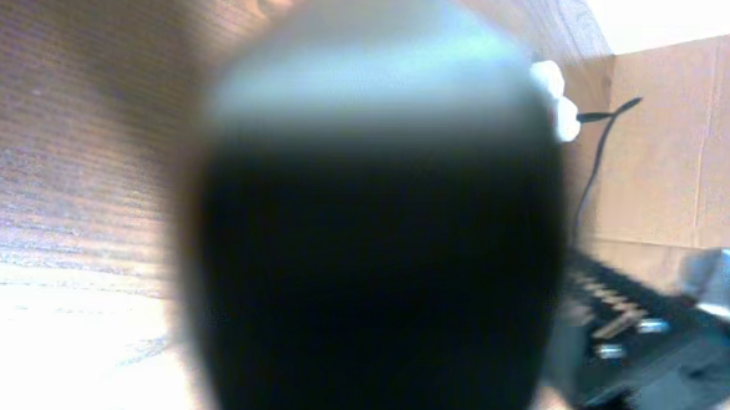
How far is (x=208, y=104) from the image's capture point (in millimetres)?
232

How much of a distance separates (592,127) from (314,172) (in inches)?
30.49

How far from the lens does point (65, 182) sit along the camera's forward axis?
18.5 cm

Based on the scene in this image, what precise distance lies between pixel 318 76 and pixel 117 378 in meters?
0.195

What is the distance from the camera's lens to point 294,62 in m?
0.241

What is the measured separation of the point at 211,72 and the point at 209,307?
13.3 centimetres

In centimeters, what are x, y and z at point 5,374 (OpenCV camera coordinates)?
(-15.6, 7.4, 17.3)

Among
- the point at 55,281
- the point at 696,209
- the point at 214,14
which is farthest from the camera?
the point at 696,209

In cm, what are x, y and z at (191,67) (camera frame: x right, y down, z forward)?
(-9.6, -7.5, 22.3)

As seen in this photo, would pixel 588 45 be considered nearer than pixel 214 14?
No

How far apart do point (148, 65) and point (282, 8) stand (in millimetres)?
97

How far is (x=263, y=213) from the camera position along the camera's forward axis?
8.58 inches

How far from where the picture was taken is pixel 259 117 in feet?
0.751

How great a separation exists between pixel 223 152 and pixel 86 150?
0.065m

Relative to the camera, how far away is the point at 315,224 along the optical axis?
211mm

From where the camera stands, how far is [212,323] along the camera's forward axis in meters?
0.227

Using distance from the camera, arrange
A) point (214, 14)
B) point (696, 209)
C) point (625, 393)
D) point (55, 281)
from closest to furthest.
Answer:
1. point (625, 393)
2. point (55, 281)
3. point (214, 14)
4. point (696, 209)

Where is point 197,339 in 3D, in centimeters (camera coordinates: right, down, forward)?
(-9.6, 7.7, 23.1)

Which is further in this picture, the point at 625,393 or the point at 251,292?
the point at 251,292

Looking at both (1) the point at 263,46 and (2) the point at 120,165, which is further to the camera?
(1) the point at 263,46

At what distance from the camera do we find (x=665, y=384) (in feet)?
0.529

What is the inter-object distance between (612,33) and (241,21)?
84.4 centimetres

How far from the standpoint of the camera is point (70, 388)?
0.191 metres
